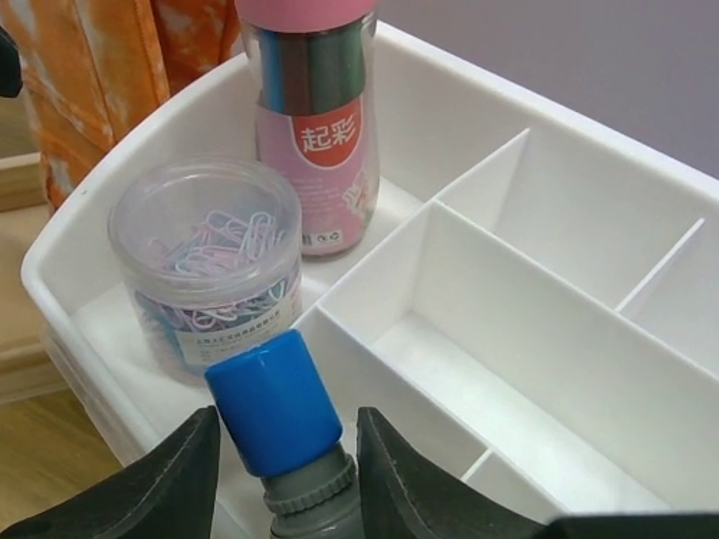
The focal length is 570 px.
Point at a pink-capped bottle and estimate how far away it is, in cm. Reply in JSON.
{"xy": [308, 46], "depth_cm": 16.0}
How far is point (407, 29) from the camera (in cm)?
45.6
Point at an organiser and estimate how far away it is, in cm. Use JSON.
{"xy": [547, 308], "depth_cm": 16.8}
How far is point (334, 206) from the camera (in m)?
0.20
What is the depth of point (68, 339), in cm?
18.6
